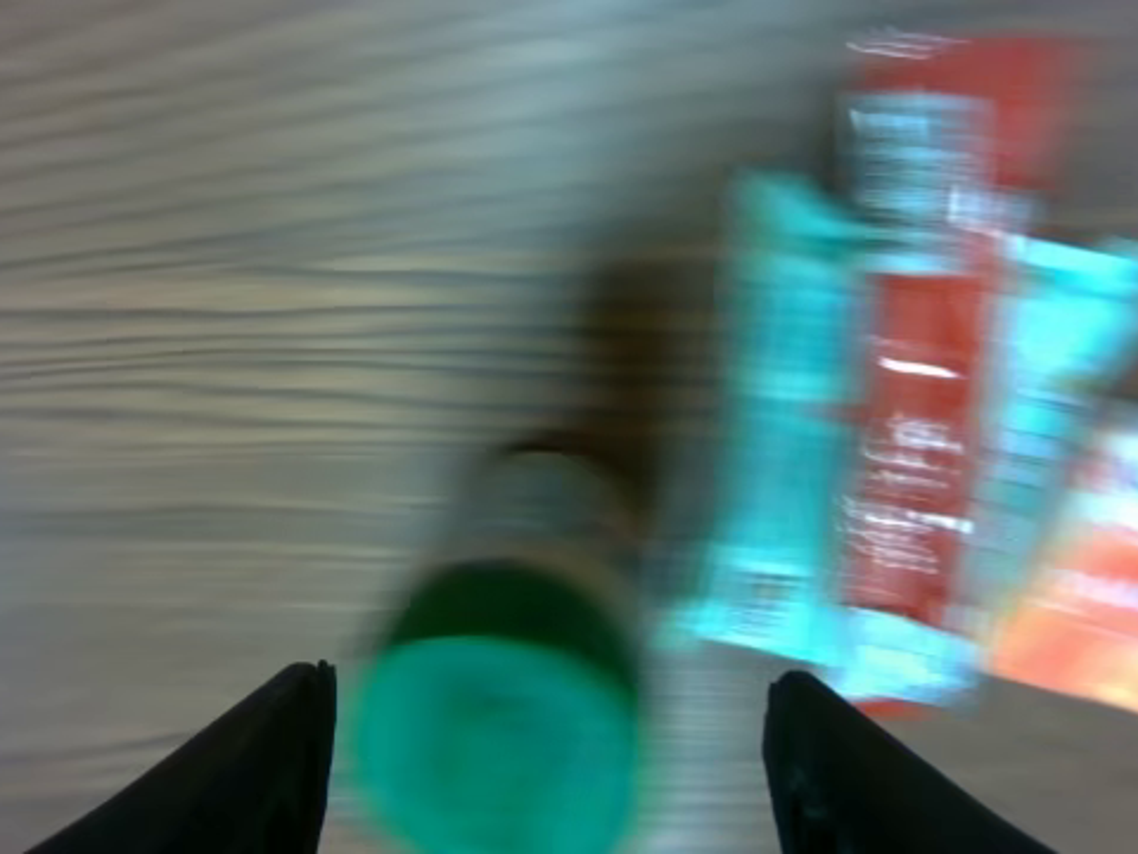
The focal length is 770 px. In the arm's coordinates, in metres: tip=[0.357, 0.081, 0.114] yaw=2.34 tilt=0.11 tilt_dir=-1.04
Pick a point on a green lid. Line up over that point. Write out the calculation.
Green lid: pixel (496, 748)
Going straight down, the gripper lands at: (607, 378)
Gap right in the picture ~ -0.014 m
Gap up in the picture ~ -0.042 m
Picture right, in the arm's axes = (cos(yaw), sin(yaw)) = (cos(2.34), sin(2.34)) = (-0.696, 0.718)
Picture up, in the arm's axes = (-sin(yaw), cos(yaw)) = (-0.718, -0.696)
Move = gap right * picture right + gap up * picture up = -0.014 * (-0.696, 0.718) + (-0.042) * (-0.718, -0.696) = (0.040, 0.019) m
New position = tip + move = (0.357, 0.081) + (0.040, 0.019) = (0.397, 0.100) m
Distance to move = sqrt(0.040**2 + 0.019**2) = 0.044 m
Lined up before the move (within 0.02 m)? 0.044 >= 0.02, so no
